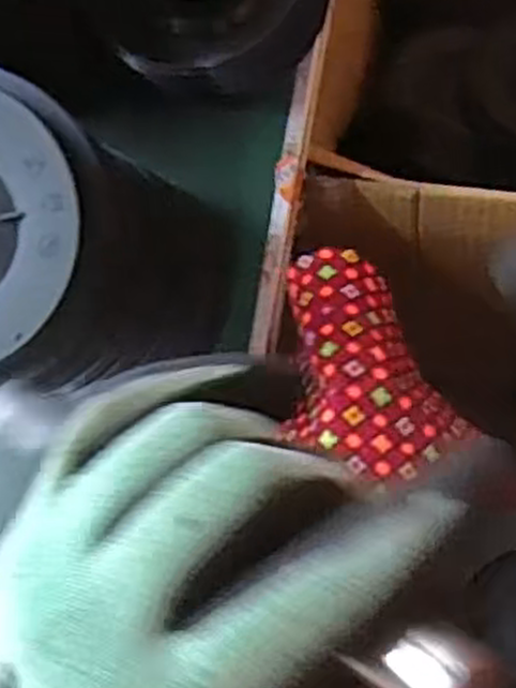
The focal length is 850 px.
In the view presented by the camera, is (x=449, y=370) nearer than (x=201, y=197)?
No

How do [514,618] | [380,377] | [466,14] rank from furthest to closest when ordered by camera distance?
[466,14] → [380,377] → [514,618]

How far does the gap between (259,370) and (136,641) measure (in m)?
0.071

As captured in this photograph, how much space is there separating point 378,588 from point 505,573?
133 mm

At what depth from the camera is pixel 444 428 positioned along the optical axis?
370mm

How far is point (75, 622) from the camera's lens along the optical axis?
0.532 feet

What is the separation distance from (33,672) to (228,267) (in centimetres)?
33.9

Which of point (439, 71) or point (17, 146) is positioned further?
point (439, 71)

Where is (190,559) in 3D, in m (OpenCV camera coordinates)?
(-0.013, 0.040, 0.159)

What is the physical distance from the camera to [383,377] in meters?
0.362

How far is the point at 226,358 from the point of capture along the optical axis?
20.2 cm

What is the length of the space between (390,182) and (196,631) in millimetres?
385

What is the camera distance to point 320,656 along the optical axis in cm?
14.8

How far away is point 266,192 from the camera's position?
0.499 m

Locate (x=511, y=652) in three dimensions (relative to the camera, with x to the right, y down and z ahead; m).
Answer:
(0.074, 0.090, 0.239)

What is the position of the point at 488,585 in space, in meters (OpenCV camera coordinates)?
(0.073, 0.077, 0.262)

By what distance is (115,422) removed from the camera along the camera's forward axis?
0.631ft

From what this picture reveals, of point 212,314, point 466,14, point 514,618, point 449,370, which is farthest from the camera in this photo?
point 466,14

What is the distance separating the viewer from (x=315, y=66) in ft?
1.590

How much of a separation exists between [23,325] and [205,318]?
0.176 meters

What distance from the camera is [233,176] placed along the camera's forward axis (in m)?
0.503

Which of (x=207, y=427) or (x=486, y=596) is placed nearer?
(x=207, y=427)

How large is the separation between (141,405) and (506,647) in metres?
0.133
